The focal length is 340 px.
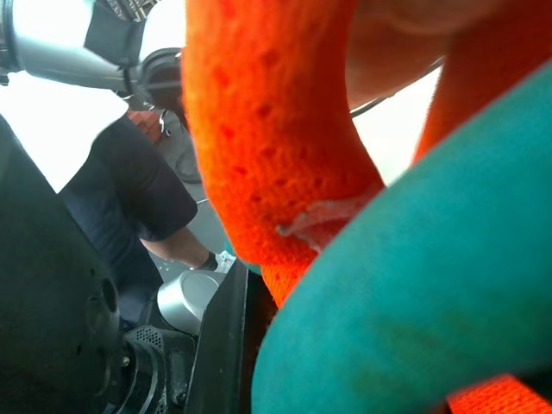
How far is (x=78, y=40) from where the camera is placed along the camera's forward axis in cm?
23.8

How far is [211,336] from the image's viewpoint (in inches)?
2.50

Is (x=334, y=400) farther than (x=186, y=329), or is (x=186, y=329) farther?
(x=186, y=329)

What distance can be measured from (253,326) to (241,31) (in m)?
0.053

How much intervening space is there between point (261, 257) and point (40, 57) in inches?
10.63

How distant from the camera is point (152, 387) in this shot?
0.303 m

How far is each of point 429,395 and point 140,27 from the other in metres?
0.269

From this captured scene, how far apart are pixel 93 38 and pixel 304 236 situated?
0.835ft

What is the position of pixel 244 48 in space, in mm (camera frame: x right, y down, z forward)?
(-5, -28, 60)

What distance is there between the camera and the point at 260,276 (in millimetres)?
66

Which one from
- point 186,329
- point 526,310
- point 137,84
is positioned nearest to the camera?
point 526,310

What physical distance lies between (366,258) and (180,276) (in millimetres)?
418

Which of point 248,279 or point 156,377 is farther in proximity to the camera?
point 156,377

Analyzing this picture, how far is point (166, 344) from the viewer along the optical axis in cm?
34.7

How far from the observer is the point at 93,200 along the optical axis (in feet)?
2.019

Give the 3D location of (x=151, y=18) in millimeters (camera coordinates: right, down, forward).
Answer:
(-83, -130, 232)

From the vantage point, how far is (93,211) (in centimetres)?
61.0

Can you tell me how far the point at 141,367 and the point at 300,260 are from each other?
30.0 centimetres

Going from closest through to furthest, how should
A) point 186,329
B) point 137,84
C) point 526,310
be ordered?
point 526,310 → point 137,84 → point 186,329

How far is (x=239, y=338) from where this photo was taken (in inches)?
2.39

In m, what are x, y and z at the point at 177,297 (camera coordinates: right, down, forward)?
(-0.117, 0.114, 0.423)

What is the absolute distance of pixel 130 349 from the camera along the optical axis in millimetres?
307
